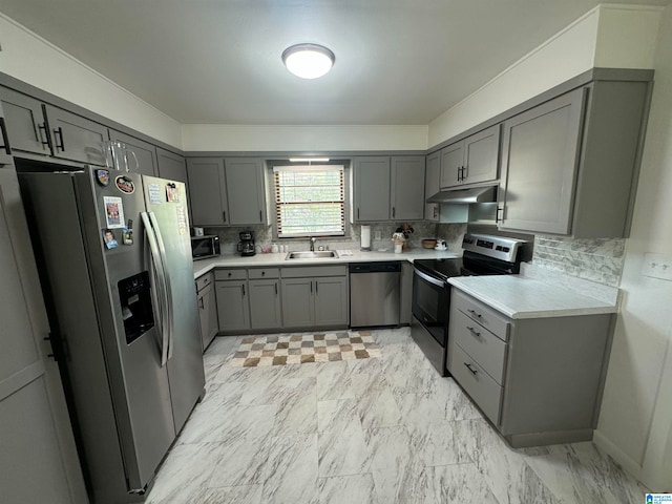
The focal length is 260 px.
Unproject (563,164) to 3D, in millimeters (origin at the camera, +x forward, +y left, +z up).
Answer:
(1547, -1356, 523)

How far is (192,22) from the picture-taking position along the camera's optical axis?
1.44 meters

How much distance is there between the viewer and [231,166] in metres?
3.23

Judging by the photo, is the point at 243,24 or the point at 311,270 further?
the point at 311,270

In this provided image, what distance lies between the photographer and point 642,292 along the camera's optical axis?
1.44 metres

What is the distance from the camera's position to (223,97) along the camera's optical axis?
243cm

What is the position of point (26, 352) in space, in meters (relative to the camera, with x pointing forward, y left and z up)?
(1.06, 1.27, -0.41)

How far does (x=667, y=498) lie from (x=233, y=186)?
13.5ft

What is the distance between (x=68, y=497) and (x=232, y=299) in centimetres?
197

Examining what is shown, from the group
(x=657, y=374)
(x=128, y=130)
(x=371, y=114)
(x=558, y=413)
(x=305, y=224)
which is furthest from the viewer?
(x=305, y=224)

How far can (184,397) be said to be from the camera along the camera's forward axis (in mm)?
1831

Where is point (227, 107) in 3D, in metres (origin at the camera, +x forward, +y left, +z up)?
(2.68, 1.12, 1.49)

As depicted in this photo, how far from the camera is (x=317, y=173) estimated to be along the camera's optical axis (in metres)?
3.66

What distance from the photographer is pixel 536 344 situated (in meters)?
1.56

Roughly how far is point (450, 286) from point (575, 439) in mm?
1223

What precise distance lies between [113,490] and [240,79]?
2.77 m

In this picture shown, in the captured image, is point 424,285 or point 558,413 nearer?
point 558,413

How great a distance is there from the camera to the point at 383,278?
3.17m

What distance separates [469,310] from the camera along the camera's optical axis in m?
1.93

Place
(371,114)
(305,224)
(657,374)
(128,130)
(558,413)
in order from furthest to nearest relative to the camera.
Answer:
(305,224), (371,114), (128,130), (558,413), (657,374)

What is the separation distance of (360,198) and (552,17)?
223cm

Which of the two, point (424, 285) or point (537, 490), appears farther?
point (424, 285)

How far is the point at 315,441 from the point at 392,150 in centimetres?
316
